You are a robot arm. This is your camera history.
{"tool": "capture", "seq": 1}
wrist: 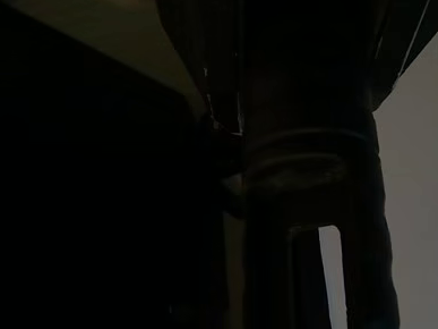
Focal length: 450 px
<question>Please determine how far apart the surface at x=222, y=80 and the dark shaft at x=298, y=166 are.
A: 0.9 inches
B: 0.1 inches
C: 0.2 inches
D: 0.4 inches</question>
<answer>A: 0.9 inches</answer>
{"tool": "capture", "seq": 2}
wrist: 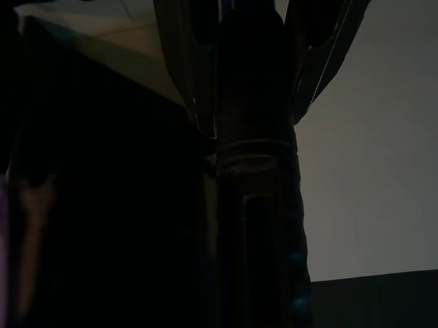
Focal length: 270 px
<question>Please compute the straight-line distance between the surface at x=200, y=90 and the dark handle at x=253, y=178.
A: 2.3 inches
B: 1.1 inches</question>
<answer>B: 1.1 inches</answer>
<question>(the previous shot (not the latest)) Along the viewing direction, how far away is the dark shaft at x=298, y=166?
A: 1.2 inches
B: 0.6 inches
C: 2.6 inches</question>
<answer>C: 2.6 inches</answer>
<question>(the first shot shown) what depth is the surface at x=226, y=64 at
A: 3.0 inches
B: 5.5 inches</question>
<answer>A: 3.0 inches</answer>
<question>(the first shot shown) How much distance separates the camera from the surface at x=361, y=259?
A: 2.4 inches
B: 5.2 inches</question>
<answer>A: 2.4 inches</answer>
